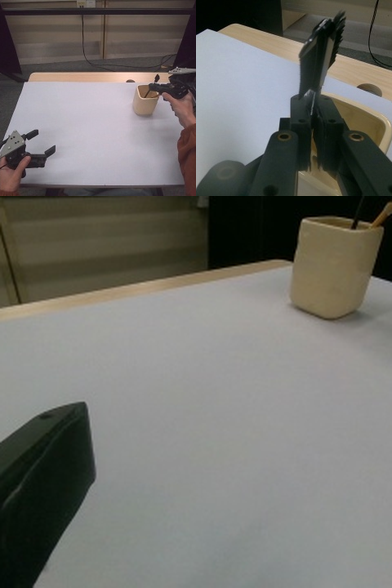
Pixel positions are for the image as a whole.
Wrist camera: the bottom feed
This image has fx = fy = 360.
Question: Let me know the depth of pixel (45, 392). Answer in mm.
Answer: 301 mm.

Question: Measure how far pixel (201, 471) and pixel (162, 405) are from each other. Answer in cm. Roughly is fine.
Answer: 8 cm.

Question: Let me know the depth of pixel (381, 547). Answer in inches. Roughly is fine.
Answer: 7 in.

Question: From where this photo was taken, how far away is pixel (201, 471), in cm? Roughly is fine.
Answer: 23 cm.

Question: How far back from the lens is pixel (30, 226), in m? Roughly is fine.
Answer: 1.37 m.

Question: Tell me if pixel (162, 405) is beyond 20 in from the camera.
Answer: No.

